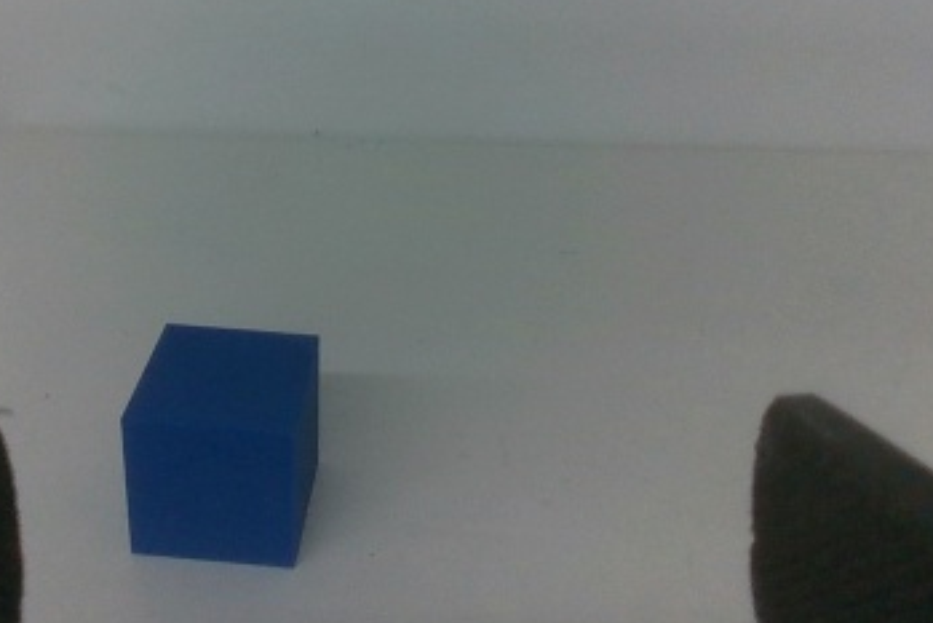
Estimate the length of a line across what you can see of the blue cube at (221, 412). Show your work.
Actual size ≈ 7.0 cm
Endpoints: (209, 561), (228, 329)
Apparent size = sqrt((228 - 209)^2 + (561 - 329)^2) = 233 px
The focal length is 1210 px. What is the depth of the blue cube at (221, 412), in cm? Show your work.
Depth = focal length * actual size / apparent size = 1210 * 7.0 / 233 = 36.4 cm
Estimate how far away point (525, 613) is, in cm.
35.0
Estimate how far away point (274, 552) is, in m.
0.361
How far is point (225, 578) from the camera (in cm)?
36.1
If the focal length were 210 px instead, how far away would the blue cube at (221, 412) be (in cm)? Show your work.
Depth = focal length * actual size / apparent size = 210 * 7.0 / 233 = 6.3 cm
